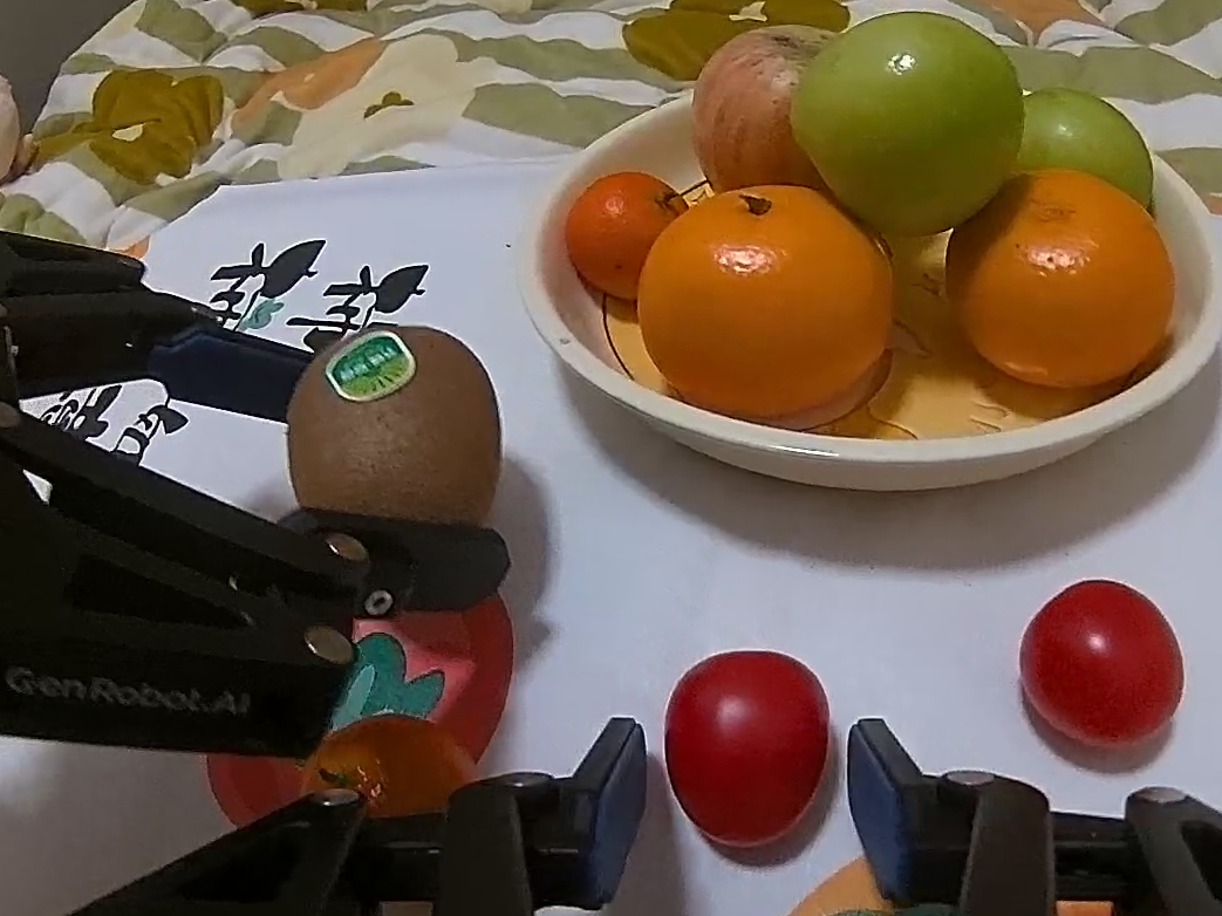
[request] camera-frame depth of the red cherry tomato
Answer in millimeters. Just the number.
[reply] 149
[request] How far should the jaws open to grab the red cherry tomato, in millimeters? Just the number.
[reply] 30
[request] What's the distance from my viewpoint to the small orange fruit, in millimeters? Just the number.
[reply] 144
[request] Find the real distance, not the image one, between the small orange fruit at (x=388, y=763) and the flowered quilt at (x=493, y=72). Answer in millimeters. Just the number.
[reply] 873
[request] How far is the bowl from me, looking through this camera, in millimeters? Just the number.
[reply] 187
